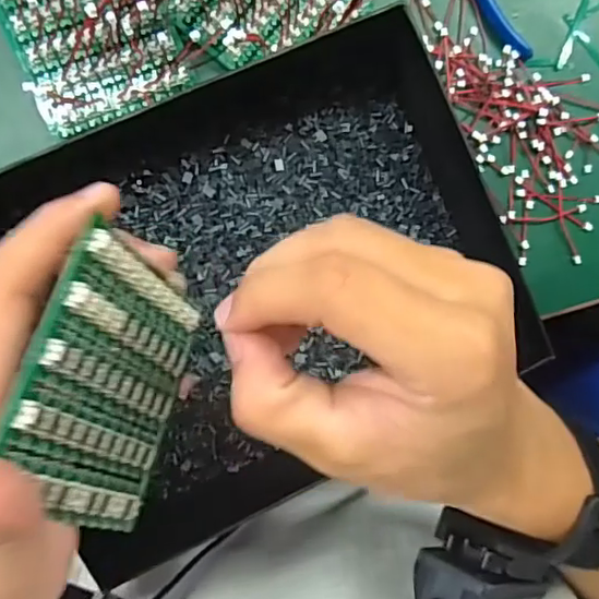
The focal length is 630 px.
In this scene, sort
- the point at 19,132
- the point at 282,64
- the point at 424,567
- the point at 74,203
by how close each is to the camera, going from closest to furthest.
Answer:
the point at 74,203 < the point at 424,567 < the point at 282,64 < the point at 19,132

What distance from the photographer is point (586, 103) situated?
1.241 feet

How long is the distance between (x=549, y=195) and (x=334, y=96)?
0.153 meters

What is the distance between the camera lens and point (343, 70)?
311mm

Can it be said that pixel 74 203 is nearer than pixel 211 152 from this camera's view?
Yes

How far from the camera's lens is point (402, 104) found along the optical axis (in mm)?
324

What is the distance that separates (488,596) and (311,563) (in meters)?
0.108

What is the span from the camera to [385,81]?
1.046ft

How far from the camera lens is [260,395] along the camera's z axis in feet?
0.601

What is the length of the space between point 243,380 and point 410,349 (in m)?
0.052

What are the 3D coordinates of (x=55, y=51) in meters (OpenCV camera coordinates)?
(-0.129, -0.133, 0.339)

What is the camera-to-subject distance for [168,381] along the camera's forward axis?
0.816 feet

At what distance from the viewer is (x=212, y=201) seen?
314 mm

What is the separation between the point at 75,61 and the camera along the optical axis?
340 millimetres

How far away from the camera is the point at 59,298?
0.622 feet

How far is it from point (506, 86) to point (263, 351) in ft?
0.876

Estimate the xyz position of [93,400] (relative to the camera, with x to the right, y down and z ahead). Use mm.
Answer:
(-65, 32, 208)

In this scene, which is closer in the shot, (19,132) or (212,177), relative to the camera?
(212,177)

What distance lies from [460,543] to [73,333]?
17.4 cm

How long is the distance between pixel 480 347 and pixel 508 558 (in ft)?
0.425

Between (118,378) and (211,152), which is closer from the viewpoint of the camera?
(118,378)

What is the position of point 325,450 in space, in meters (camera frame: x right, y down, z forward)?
(0.008, 0.043, 0.185)

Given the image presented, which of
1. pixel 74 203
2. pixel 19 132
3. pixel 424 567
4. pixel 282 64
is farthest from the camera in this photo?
pixel 19 132
